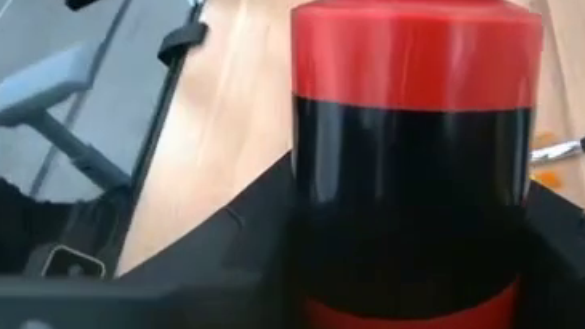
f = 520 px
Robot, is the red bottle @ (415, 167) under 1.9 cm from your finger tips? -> nope
